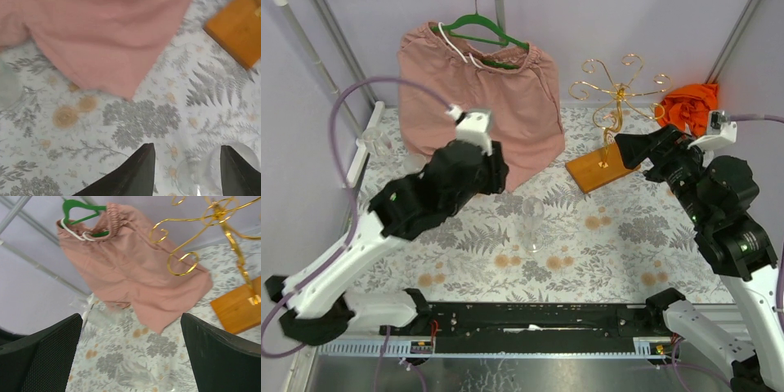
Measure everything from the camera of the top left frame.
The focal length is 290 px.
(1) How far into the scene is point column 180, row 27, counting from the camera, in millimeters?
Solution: 560 millimeters
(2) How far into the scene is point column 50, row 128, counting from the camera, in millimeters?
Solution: 508 millimeters
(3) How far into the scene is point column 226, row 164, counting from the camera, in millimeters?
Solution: 119 millimeters
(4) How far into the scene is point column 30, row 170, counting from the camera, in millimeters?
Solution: 488 millimeters
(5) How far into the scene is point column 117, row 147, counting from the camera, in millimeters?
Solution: 493 millimeters
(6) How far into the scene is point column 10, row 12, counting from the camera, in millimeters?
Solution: 474 millimeters
